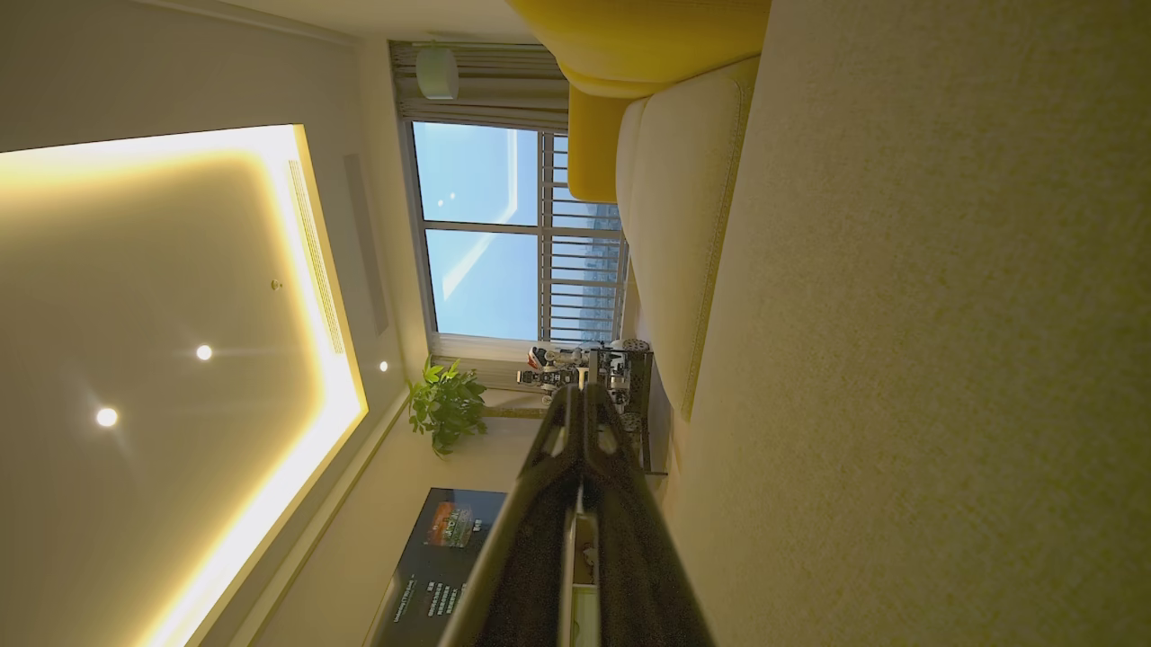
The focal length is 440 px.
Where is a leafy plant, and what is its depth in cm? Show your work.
Pixel: (445, 403)
Edges: (446, 368), (448, 453)
Span in pixels = √((448 - 446)² + (453 - 368)²) = 85 px
Real span ≈ 76.5 cm
Distance = focal length × real span / span in pixels = 440 × 76.5 / 85 = 396.0 cm
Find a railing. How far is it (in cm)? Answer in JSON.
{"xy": [581, 236], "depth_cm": 424.0}
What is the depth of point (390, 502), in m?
3.37
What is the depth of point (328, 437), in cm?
337.1
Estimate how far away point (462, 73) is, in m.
3.39
